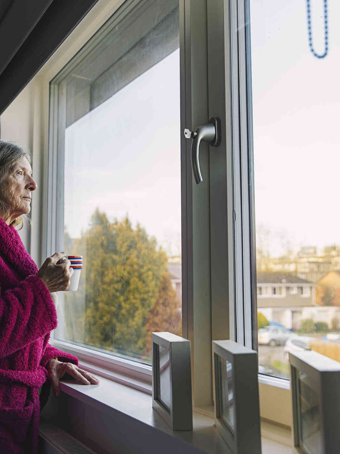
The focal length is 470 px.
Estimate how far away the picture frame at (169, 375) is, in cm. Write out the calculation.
Endpoints: (172, 333), (174, 430)
Physical span ≈ 18.0 cm
Apparent span = √((174 - 172)² + (430 - 333)²) = 97 px
Depth = focal length × physical span / apparent span = 470 × 18.0 / 97 = 87.2 cm
